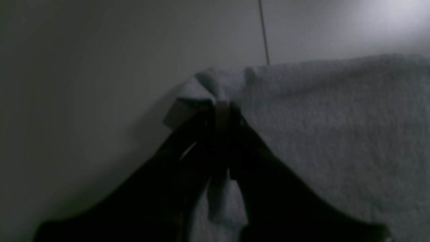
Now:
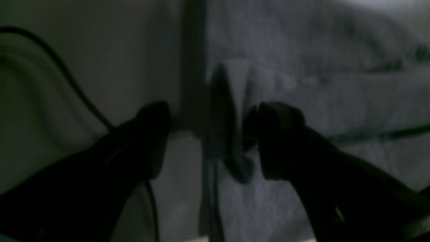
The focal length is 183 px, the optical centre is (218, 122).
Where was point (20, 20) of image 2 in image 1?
out of view
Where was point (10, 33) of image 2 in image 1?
out of view
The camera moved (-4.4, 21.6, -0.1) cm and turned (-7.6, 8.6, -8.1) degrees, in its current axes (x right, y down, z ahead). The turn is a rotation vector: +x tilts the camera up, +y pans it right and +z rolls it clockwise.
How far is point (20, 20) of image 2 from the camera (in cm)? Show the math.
Same point in image 1: out of view, so can't triangulate
Depth ≈ 9.3 cm
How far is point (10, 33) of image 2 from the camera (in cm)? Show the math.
Same point in image 1: out of view, so can't triangulate
Depth ≈ 9.2 cm
